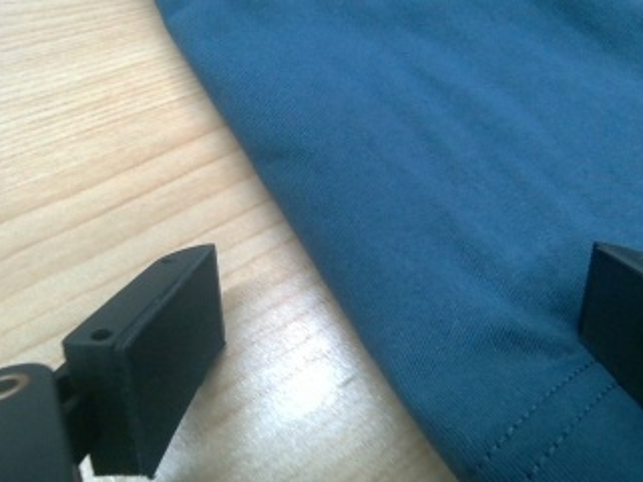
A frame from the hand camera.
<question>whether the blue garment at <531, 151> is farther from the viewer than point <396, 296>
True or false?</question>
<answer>true</answer>
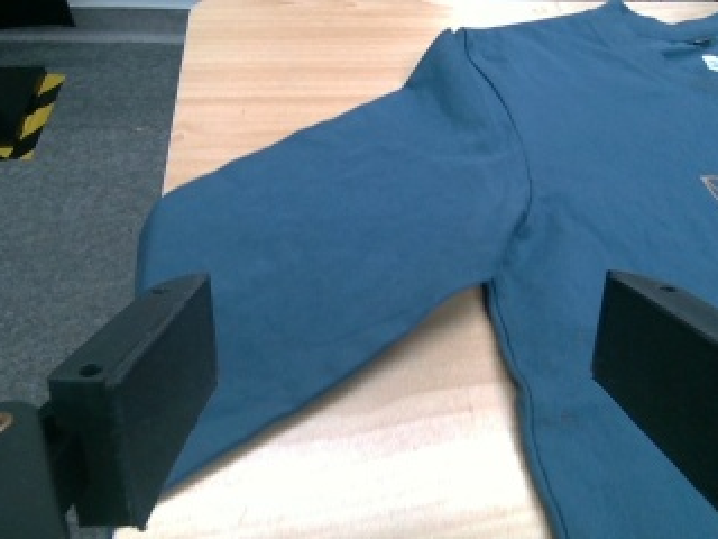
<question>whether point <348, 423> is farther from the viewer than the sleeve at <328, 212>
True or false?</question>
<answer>false</answer>
